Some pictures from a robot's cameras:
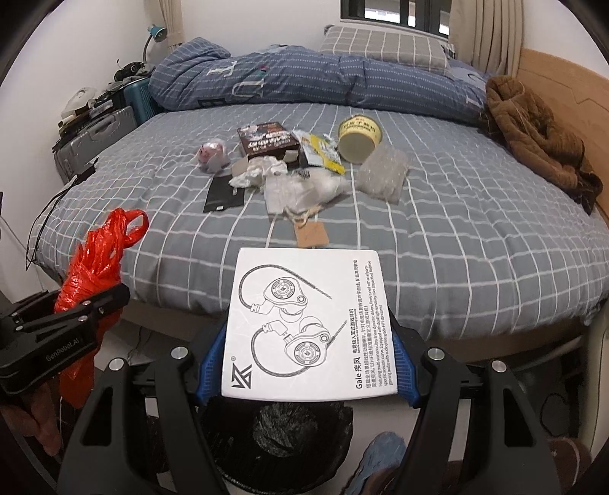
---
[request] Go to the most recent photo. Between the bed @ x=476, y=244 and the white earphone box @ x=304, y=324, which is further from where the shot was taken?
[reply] The bed, by depth.
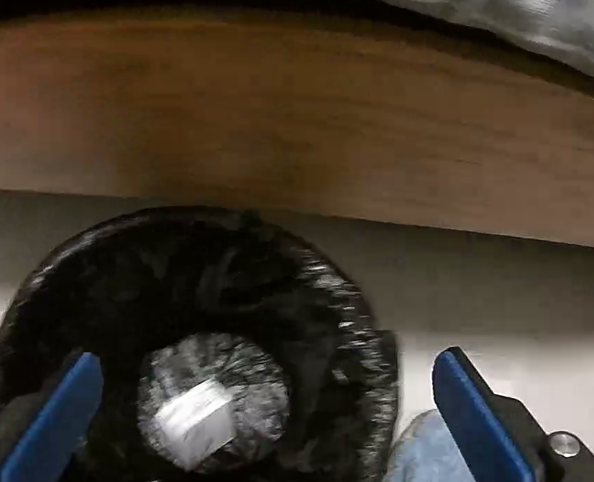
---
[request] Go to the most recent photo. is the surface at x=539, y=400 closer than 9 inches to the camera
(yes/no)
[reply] No.
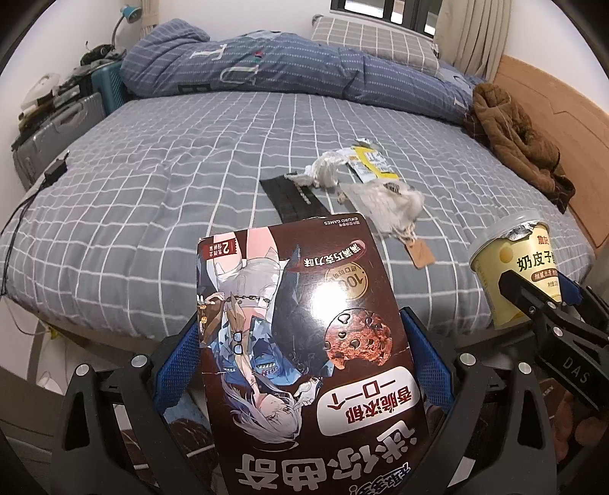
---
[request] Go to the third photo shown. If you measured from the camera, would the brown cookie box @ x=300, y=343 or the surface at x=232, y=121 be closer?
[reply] That would be the brown cookie box @ x=300, y=343.
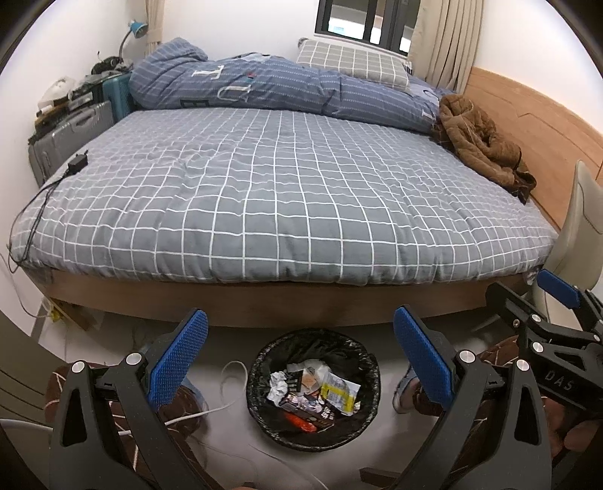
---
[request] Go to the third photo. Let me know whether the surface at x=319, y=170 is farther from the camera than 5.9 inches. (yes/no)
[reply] Yes.
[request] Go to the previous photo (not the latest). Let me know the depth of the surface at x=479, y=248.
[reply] I'd say 5.6 inches.
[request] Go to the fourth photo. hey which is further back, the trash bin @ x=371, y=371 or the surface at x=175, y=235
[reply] The trash bin @ x=371, y=371, by depth.
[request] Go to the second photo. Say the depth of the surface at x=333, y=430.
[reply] 11.6 inches or so.
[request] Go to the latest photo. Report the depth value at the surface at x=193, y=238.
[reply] Roughly 12.4 inches.
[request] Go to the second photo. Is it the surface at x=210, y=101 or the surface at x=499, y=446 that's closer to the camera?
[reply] Should be the surface at x=499, y=446.
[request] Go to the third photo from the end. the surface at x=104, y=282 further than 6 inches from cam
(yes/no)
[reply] Yes.
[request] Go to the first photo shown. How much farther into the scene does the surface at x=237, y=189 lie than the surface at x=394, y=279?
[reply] It's 4.1 inches farther away.
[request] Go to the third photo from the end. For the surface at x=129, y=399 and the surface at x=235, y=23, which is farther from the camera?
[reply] The surface at x=129, y=399, by depth.
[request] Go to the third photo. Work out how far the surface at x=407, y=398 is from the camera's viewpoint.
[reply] Depth: 3.0 inches.
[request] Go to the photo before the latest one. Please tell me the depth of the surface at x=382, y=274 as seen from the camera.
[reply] I'd say 4.1 inches.
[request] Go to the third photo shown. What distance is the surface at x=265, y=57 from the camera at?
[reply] About 25.0 inches.
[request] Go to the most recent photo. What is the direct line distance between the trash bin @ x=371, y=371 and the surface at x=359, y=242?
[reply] Roughly 12.1 inches.
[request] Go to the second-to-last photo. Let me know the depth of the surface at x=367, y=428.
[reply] Close to 2.7 inches.
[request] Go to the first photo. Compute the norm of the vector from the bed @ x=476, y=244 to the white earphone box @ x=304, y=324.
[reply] Roughly 11.3 inches.
